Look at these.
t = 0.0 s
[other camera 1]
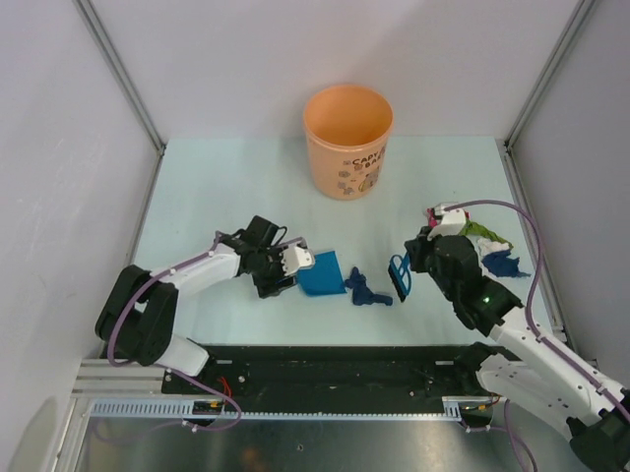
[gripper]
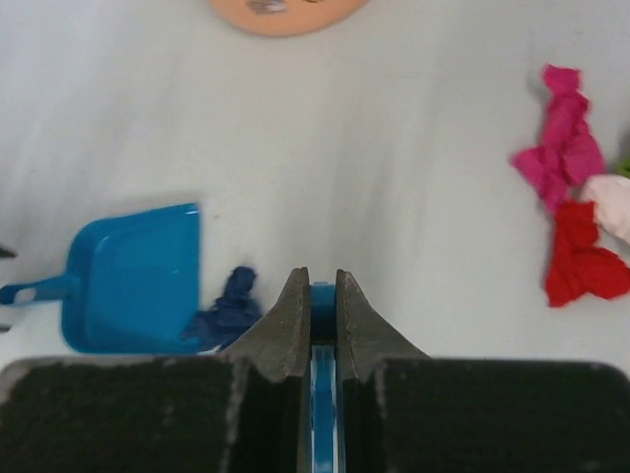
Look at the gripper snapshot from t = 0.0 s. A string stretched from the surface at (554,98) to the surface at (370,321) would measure 0.30 metres.
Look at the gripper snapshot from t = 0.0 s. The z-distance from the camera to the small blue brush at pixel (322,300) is 0.11 metres.
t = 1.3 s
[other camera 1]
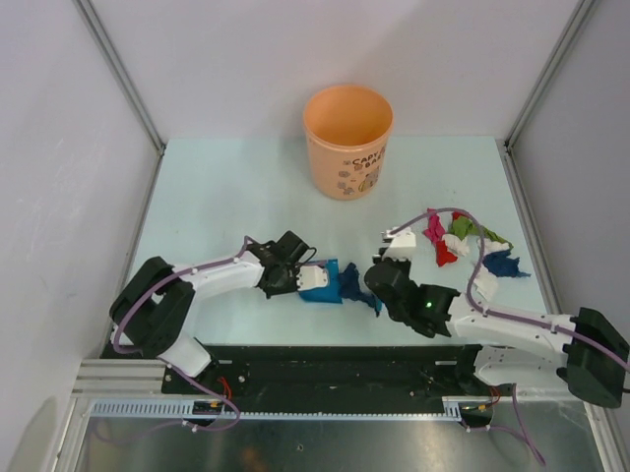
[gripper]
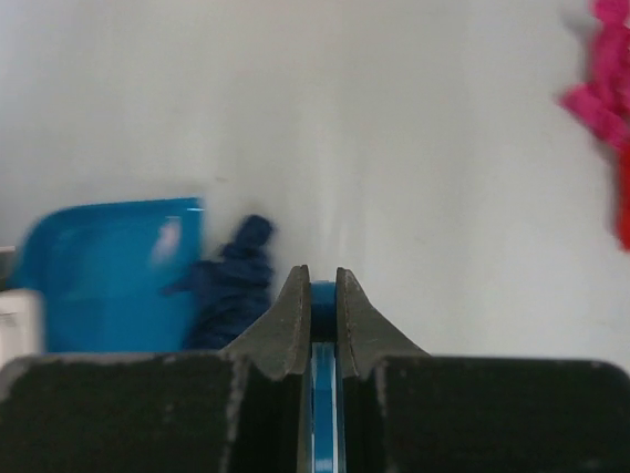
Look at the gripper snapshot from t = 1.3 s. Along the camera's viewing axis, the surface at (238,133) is 0.31 metres out.
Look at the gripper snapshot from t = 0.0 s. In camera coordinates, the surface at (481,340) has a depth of 0.29 metres.
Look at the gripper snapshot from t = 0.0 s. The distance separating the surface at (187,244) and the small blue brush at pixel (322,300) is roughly 0.28 metres.
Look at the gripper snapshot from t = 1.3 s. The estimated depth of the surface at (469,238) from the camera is 0.27 metres.
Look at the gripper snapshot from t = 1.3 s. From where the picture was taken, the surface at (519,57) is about 0.31 metres away.
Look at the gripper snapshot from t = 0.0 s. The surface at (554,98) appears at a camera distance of 0.31 metres.
